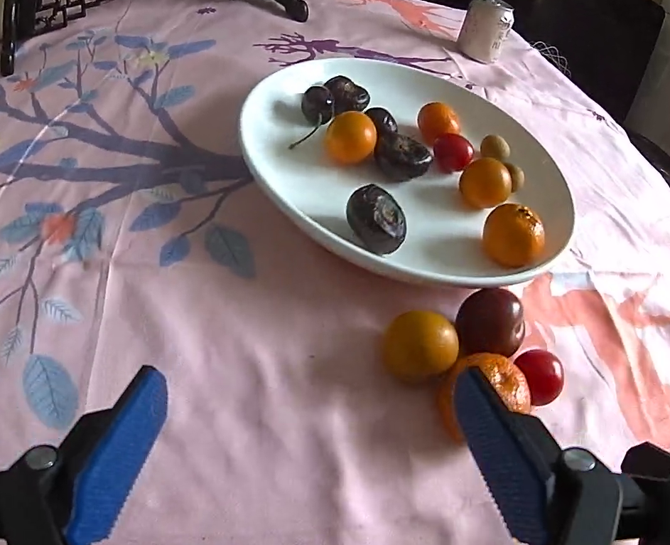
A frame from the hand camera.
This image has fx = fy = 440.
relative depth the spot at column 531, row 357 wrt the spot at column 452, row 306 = -4.1 centimeters
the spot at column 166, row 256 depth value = 23.5 centimeters
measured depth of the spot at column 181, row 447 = 17.3 centimeters
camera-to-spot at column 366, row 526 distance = 16.7 centimeters
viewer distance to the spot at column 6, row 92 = 31.5 centimeters
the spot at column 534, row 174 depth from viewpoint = 33.1 centimeters
